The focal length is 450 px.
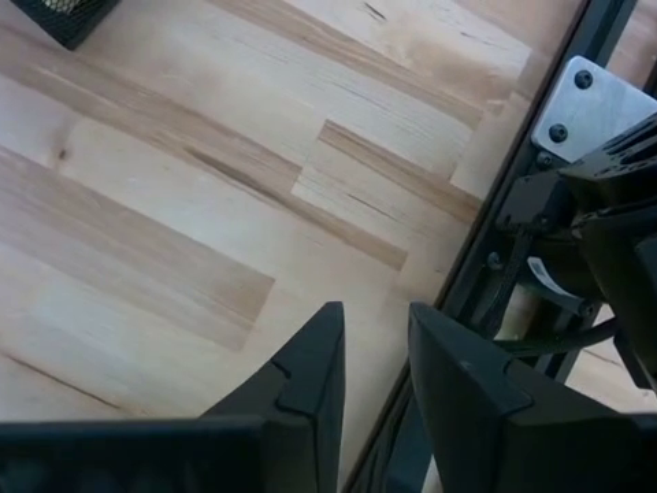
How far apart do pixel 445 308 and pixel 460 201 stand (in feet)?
0.197

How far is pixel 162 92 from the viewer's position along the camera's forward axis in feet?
0.759

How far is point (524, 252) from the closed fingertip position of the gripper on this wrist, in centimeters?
10.6

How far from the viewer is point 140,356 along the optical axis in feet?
0.768

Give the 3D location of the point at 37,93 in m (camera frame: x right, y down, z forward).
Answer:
(-0.146, -0.077, 0.227)

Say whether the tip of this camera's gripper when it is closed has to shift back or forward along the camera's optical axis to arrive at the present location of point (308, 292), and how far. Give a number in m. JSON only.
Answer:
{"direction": "forward", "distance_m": 0.130}

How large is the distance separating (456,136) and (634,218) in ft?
0.503

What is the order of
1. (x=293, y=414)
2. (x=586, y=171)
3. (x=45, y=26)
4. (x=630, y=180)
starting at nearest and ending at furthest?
1. (x=293, y=414)
2. (x=630, y=180)
3. (x=586, y=171)
4. (x=45, y=26)

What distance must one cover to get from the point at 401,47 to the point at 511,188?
0.099m

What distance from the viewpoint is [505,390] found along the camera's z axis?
0.213 feet

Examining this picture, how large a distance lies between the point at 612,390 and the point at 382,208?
6.75 inches

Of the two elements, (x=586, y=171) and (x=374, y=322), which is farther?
(x=374, y=322)

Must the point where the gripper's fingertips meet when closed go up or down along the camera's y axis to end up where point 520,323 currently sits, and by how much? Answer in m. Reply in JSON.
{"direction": "down", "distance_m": 0.025}

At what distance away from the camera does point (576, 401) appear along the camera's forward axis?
0.062 meters

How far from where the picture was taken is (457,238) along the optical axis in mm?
244

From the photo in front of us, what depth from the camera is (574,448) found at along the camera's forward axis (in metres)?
0.046

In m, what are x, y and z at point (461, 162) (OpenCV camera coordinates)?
(0.073, -0.046, 0.243)

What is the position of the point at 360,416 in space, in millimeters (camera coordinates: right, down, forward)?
(18, 93, 242)

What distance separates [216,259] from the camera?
235 millimetres

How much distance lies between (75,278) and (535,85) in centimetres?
26.7

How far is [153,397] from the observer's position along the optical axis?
23.5 cm

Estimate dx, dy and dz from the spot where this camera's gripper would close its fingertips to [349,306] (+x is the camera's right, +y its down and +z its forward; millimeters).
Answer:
(-3, 14, 132)

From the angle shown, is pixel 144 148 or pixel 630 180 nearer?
pixel 630 180

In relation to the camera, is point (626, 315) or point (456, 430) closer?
point (456, 430)

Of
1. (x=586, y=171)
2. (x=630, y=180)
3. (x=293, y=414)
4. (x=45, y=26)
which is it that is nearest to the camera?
(x=293, y=414)

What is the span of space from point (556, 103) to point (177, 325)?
22.4 cm

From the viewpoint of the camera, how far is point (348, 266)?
240mm
